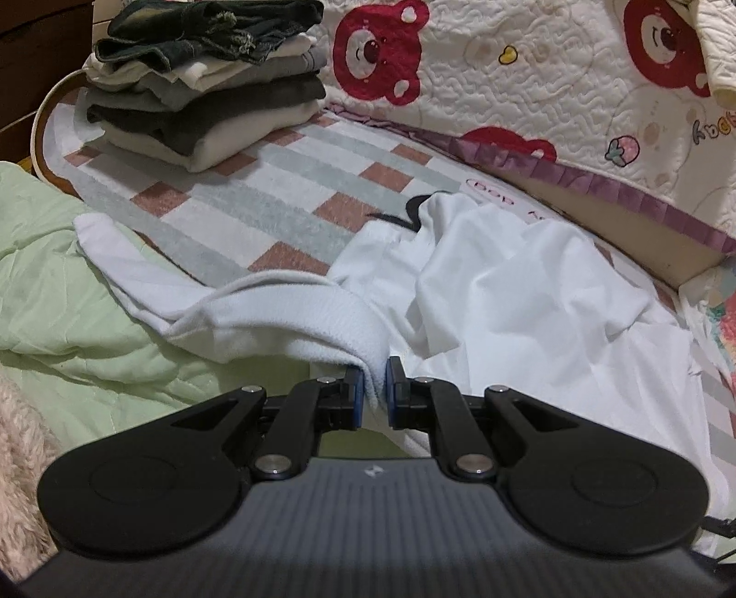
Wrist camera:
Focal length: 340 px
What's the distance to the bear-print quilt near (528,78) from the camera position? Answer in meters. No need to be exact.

0.50 meters

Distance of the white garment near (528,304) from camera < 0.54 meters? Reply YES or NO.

YES

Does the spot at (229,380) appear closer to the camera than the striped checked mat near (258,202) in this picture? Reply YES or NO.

YES

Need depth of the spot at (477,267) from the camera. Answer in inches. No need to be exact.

13 inches

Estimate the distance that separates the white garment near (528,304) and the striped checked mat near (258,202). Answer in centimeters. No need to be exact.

32 centimeters

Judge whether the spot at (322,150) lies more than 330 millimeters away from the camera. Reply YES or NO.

YES

